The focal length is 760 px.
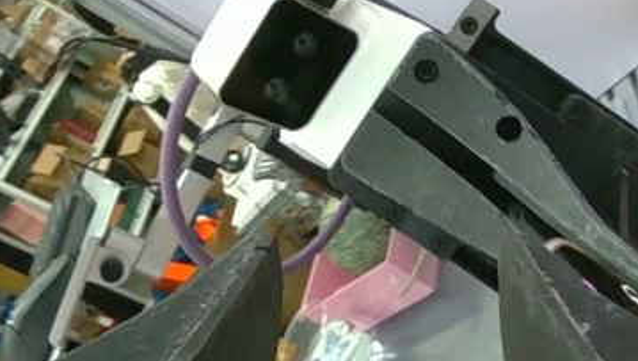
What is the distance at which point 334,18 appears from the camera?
26.5 cm

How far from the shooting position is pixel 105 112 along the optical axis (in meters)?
4.36

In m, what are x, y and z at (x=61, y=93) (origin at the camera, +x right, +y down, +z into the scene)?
(-1.396, -0.482, 4.311)

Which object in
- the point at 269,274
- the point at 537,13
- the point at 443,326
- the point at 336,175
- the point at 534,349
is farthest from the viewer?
the point at 443,326

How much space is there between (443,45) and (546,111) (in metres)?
0.04

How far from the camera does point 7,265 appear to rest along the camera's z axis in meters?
4.34

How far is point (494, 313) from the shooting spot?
2.473 feet

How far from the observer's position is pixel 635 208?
9.07 inches

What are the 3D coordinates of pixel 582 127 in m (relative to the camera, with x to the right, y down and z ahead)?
(0.084, -0.017, 0.237)

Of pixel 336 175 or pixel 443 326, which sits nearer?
pixel 336 175

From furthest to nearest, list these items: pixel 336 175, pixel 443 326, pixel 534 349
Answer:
pixel 443 326 > pixel 336 175 > pixel 534 349

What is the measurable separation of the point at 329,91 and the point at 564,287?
169mm

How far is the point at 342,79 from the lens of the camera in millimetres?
264

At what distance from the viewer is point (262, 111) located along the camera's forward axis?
0.26 metres

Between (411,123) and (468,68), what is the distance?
0.087 ft

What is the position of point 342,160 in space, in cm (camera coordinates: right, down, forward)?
(0.8, -0.6, 24.6)

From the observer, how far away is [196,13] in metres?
0.78

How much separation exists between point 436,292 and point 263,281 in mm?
760

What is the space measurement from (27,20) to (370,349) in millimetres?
3876

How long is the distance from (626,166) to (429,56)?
0.07 metres

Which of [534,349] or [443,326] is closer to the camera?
[534,349]

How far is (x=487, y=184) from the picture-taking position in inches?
8.88

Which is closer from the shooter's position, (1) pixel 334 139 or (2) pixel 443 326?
(1) pixel 334 139
